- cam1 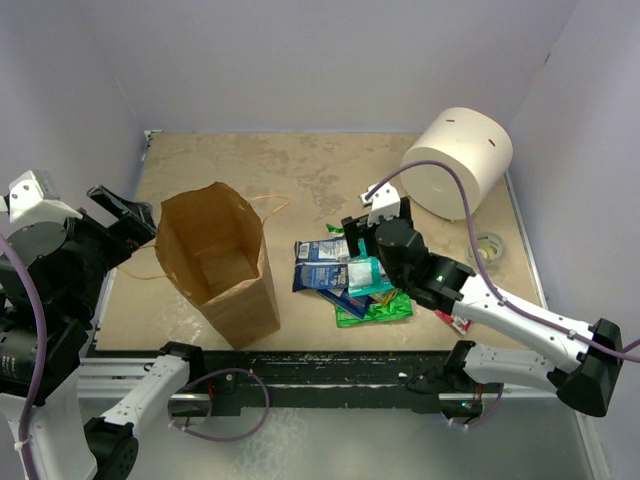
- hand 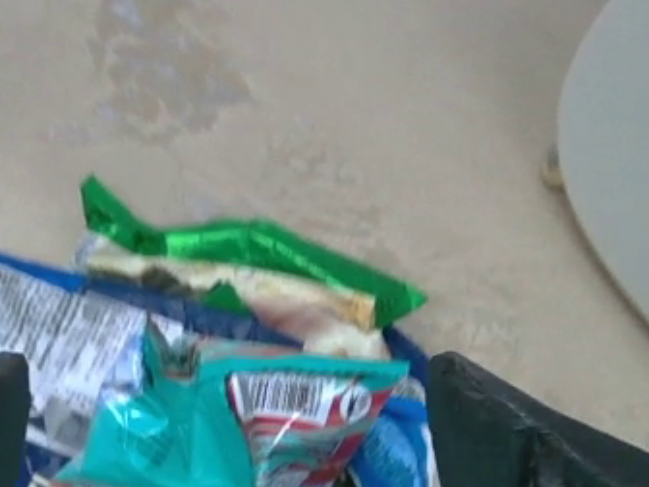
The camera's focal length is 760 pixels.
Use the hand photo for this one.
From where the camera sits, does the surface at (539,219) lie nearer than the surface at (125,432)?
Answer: No
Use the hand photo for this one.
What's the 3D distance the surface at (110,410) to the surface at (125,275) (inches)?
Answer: Roughly 4.4 in
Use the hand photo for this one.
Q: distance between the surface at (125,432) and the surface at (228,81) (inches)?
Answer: Roughly 9.8 in
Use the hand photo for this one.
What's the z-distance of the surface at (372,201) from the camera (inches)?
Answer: Roughly 17.0 in
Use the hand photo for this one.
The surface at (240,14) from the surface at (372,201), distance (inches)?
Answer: Roughly 5.5 in
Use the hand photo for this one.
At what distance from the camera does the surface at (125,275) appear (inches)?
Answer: Roughly 13.8 in
